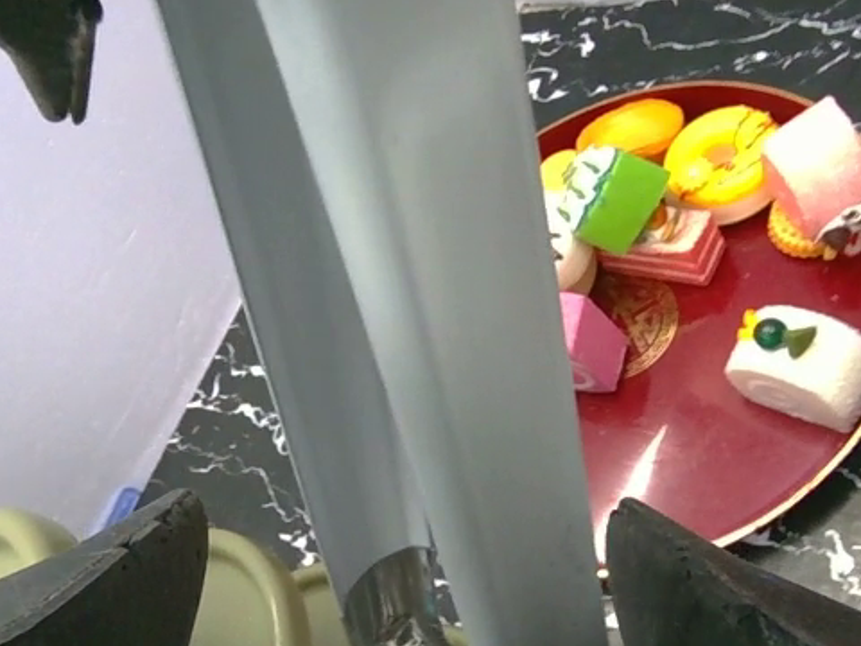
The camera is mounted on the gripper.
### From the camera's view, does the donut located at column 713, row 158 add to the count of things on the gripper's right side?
Yes

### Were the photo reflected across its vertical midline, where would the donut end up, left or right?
Left

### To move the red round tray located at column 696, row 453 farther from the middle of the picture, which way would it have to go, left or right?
Right

